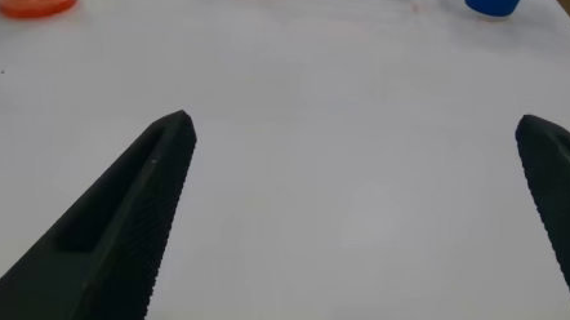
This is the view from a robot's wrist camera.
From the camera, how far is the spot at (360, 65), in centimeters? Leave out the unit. 39.6
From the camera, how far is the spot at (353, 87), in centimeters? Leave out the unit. 37.1
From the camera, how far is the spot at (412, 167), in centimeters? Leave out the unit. 30.6
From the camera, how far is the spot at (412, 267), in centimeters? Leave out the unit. 24.9
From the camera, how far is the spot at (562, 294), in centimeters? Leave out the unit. 23.7
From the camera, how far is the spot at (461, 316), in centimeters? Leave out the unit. 22.7
